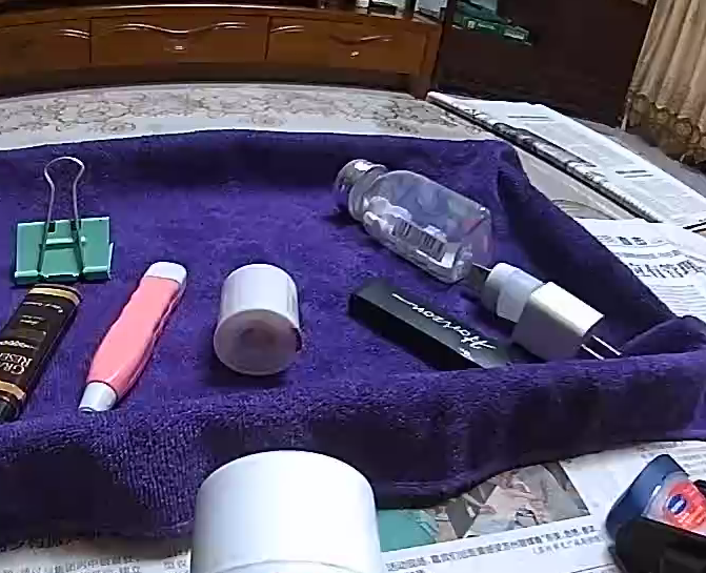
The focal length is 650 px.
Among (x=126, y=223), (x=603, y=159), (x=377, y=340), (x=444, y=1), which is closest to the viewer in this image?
(x=377, y=340)

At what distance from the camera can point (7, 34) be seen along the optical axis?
168.9cm

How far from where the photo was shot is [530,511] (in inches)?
7.91

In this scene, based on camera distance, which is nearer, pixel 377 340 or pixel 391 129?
pixel 377 340

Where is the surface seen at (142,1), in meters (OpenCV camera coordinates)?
(-0.615, -0.950, 1.855)

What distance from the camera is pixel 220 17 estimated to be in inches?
76.50

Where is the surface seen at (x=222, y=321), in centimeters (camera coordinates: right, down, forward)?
(-4.3, 1.1, 21.3)

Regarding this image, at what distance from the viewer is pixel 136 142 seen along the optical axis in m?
0.321

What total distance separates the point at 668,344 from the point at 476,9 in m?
2.422

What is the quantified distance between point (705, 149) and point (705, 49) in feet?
1.454

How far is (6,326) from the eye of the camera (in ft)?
0.695

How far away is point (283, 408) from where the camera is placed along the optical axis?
169mm

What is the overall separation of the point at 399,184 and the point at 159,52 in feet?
6.113

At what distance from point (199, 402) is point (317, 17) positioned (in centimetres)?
212.1

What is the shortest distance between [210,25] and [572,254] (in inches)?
74.97

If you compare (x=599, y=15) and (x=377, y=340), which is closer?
(x=377, y=340)

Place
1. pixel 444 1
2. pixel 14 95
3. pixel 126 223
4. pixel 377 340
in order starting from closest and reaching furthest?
pixel 377 340 → pixel 126 223 → pixel 14 95 → pixel 444 1

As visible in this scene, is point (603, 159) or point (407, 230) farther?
point (603, 159)

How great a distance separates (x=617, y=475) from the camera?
0.740ft

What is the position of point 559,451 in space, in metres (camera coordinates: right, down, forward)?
(0.076, 0.056, 0.223)

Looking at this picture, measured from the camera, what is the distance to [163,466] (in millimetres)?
155

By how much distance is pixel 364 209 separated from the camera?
32.7cm

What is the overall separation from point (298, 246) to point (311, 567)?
22.5 centimetres
